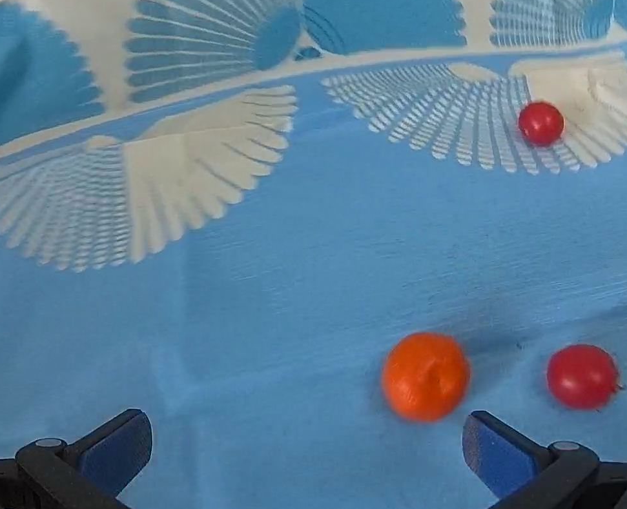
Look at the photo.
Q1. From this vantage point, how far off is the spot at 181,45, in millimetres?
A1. 334

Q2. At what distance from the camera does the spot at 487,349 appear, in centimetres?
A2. 21.2

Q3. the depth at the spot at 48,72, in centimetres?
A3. 31.9

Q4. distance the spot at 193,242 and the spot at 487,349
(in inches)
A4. 6.9

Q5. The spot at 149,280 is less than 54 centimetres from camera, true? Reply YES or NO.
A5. YES

